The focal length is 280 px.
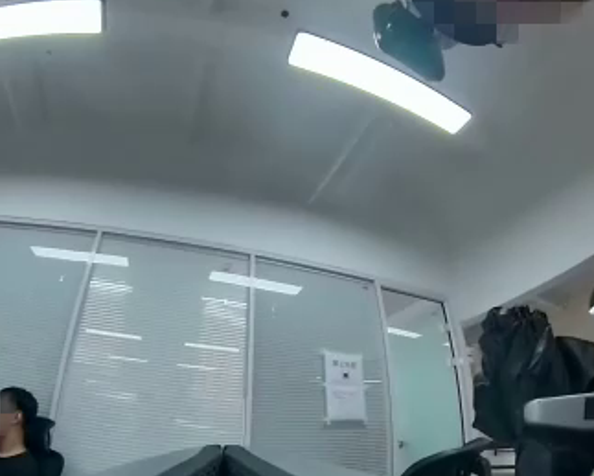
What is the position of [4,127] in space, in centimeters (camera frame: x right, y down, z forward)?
(-224.5, -110.0, 150.6)

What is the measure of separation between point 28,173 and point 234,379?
1.918 meters

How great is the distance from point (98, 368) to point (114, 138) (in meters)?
1.690

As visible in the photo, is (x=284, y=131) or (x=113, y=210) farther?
(x=284, y=131)

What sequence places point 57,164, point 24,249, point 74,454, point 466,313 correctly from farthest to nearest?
1. point 466,313
2. point 57,164
3. point 24,249
4. point 74,454

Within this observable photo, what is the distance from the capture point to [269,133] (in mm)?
2205

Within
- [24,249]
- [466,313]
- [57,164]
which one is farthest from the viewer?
[466,313]

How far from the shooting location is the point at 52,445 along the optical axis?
66.3 cm

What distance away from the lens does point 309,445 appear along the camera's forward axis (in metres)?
1.140

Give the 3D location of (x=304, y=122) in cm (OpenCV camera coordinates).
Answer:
(7.6, -88.9, 218.0)

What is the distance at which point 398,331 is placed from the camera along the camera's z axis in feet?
6.038

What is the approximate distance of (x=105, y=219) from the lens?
4.609 feet

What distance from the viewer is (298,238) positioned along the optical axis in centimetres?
190.6

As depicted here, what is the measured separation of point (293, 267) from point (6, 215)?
5.978 feet

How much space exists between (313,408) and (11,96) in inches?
117.36

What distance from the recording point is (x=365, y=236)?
2.212m

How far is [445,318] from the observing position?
2156mm

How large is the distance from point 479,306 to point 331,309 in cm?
130.7

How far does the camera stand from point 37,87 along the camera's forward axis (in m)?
1.506

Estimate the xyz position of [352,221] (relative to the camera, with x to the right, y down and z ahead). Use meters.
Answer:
(0.428, -0.133, 2.246)

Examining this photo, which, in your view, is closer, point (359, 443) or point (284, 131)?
point (359, 443)

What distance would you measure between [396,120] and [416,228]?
3.169 feet
